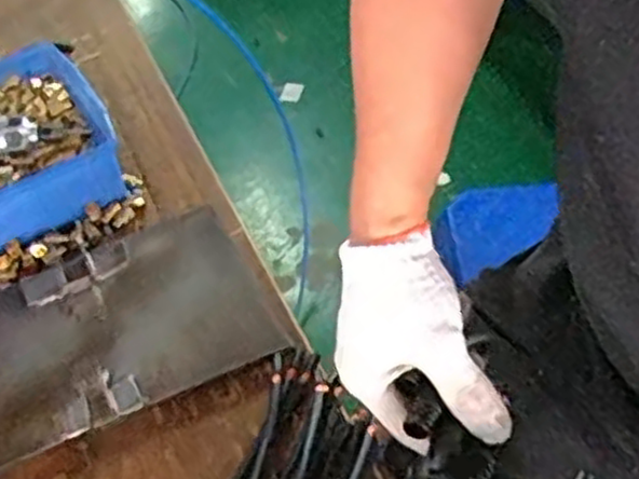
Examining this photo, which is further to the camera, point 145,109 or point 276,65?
point 276,65

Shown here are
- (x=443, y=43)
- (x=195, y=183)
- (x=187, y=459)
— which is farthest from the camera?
(x=195, y=183)

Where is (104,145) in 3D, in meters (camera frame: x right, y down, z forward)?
(-0.208, -0.091, 0.738)

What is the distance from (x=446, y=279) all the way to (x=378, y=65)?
134mm

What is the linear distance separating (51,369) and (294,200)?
114.9 centimetres

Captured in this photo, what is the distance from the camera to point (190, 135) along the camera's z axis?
84.6 centimetres

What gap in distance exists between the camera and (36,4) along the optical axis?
3.265ft

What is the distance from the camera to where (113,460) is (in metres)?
0.603

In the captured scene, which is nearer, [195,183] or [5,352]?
[5,352]

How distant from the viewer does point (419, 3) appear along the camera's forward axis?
1.490 ft

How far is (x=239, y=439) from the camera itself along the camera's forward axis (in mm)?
616

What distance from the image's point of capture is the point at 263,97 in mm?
1966

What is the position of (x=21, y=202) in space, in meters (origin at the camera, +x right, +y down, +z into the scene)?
(-0.278, -0.035, 0.706)

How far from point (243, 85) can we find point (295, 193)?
1.303 feet

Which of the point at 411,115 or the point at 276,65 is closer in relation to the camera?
the point at 411,115

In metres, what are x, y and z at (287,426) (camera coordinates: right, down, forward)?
(-0.025, 0.145, 0.610)

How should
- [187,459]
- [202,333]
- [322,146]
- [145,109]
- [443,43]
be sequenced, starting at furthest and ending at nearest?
[322,146], [145,109], [202,333], [187,459], [443,43]

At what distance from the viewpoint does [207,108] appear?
195.9 centimetres

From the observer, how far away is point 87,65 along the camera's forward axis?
36.63 inches

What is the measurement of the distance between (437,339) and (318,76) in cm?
157.2

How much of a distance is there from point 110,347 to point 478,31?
1.283ft

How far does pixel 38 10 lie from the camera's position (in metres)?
0.994
